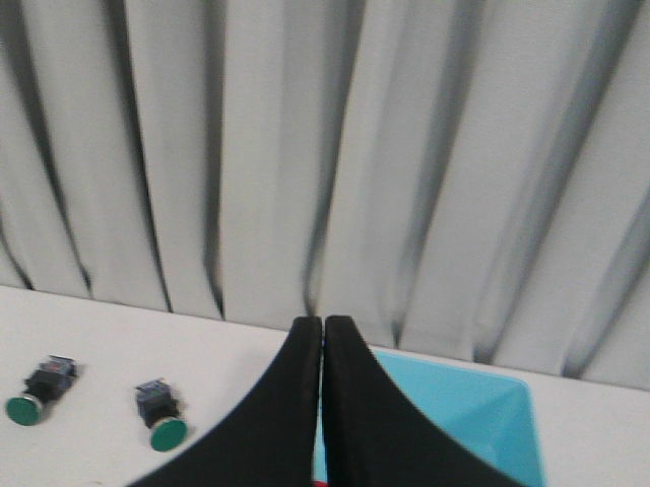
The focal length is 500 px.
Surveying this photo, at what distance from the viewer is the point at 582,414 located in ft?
1.99

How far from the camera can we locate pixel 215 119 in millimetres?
546

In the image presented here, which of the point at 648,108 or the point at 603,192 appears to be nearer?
the point at 648,108

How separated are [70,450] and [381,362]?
340 millimetres

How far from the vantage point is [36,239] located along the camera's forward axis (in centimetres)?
66.5

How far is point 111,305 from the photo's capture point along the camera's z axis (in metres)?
0.72

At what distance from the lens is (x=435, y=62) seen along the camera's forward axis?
464mm

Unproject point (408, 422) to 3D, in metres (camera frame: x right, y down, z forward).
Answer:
(0.012, 0.027, 0.072)

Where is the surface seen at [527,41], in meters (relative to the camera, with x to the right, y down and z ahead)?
(0.175, -0.162, 0.428)

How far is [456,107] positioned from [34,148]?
0.47 meters

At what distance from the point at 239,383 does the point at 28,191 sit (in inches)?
13.57

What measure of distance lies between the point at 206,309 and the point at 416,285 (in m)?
0.29

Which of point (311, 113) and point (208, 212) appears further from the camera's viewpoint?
point (208, 212)

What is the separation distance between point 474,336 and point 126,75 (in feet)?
1.69

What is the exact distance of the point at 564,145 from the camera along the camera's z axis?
502 mm

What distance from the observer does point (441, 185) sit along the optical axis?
1.781 feet

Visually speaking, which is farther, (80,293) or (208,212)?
(80,293)

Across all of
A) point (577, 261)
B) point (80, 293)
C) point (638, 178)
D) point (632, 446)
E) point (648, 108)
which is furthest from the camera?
point (80, 293)

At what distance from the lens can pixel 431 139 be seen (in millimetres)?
509

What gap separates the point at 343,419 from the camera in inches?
2.92

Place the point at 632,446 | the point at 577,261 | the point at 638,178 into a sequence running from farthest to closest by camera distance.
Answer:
the point at 632,446 > the point at 577,261 > the point at 638,178

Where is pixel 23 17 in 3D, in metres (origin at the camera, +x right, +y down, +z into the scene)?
(-0.304, -0.219, 0.514)

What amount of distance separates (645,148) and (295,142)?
326mm
